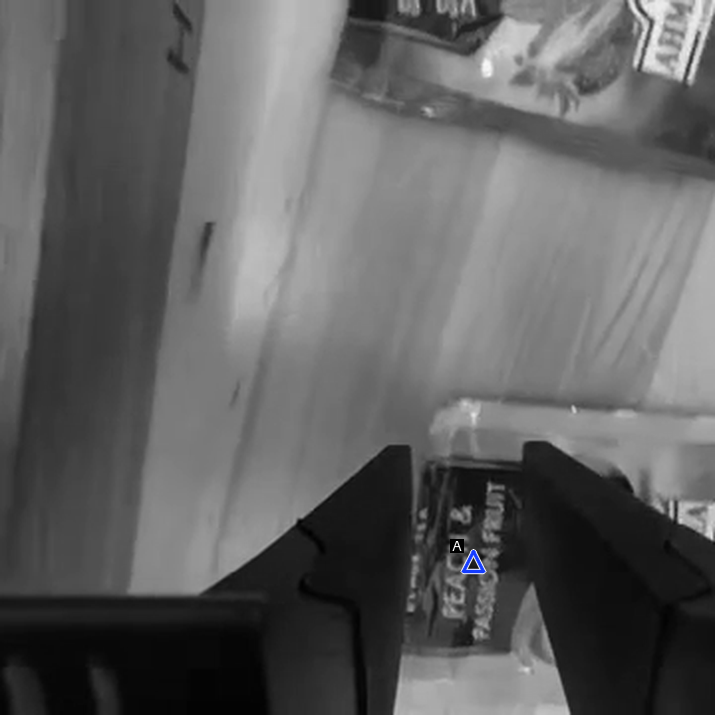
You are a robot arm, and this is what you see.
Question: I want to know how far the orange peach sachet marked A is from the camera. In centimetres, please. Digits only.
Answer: 13.2

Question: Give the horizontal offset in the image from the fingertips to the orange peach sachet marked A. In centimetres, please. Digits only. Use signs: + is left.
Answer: -0.2

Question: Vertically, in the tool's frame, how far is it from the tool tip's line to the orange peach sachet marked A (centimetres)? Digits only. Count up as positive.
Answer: -2.8

